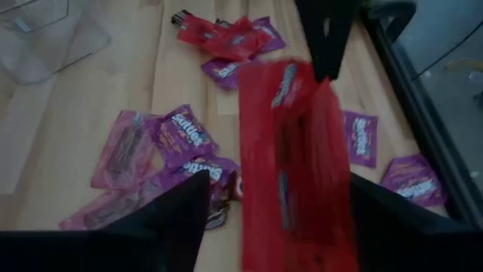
Prompt: After turning the printed photo 360 degrees, which side of the purple packet seen at [361, 123] is the pale pink packet seen at [124, 159] on, right or left?
[a] right
[b] left
Response: [b]

Prompt: After mirroring the image horizontally, which of the two has the larger x coordinate, the purple packet seen at [361, 123] or the pale pink packet seen at [124, 159]?
[a] the pale pink packet
[b] the purple packet
Response: [a]

Prompt: A helper must lay a rope straight from the camera to one object. Which requires the shortest rope, the translucent red packet seen at [299, 238] or the purple packet seen at [361, 123]?
[a] the translucent red packet
[b] the purple packet
Response: [a]

Prompt: To make the purple packet seen at [361, 123] as far from the camera as the translucent red packet seen at [299, 238], which way would the purple packet seen at [361, 123] need to move, toward the camera or away from the camera?
[a] toward the camera
[b] away from the camera
Response: [a]

